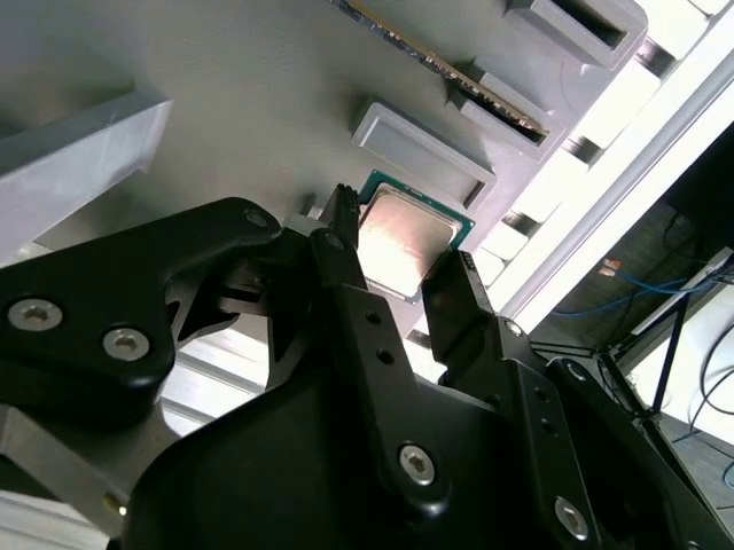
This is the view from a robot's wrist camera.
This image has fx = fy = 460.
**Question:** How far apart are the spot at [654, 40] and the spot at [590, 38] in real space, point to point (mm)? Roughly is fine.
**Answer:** Taking depth into account, the spot at [654, 40] and the spot at [590, 38] are 50 mm apart.

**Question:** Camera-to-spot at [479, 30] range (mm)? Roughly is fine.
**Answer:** The distance from the camera to the spot at [479, 30] comes out to 162 mm.

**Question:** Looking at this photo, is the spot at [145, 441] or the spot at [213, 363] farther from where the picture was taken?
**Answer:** Ranking the spot at [145, 441] and the spot at [213, 363] by depth, the farther comes out as the spot at [213, 363].

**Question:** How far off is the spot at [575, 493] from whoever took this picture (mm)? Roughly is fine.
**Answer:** From the viewpoint of this photo, the spot at [575, 493] is 72 mm away.

